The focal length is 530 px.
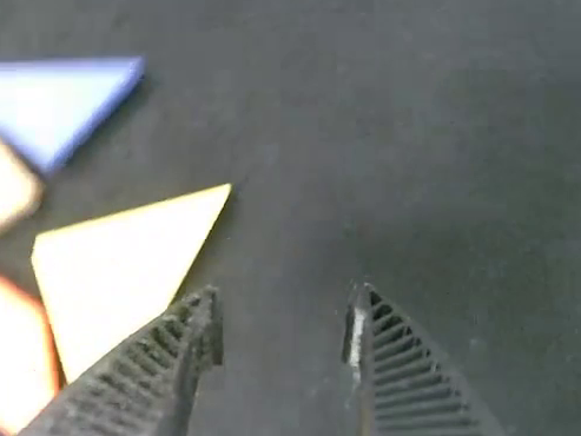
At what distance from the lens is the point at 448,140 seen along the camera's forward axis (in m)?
0.21

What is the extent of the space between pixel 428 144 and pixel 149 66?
0.11 metres

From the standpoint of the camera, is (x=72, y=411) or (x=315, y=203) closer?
(x=72, y=411)

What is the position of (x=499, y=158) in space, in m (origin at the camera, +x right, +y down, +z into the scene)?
(0.079, -0.023, 0.211)

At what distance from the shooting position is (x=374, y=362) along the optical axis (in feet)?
0.34

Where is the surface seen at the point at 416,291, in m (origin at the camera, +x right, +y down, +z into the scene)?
(0.047, 0.027, 0.202)

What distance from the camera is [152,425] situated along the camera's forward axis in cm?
8.6

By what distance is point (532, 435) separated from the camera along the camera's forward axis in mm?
203

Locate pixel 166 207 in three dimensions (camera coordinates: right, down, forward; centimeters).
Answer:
(-4.3, -0.4, 18.4)

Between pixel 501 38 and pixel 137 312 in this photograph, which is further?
pixel 501 38

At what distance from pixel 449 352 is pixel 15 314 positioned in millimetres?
153

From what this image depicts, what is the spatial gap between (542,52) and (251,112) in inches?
4.60

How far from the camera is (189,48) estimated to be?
195mm

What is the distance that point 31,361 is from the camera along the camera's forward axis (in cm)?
16.9

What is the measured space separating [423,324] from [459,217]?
0.04 meters

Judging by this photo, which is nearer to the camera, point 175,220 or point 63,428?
point 63,428

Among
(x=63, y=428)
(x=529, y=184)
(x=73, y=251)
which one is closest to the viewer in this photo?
(x=63, y=428)

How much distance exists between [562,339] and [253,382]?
11.8cm

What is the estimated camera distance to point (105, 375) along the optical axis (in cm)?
9.6

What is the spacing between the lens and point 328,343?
0.19 metres

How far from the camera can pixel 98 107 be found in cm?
18.1

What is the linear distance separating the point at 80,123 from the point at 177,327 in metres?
0.10

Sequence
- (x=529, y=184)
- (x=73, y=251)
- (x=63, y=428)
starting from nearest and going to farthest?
(x=63, y=428), (x=73, y=251), (x=529, y=184)
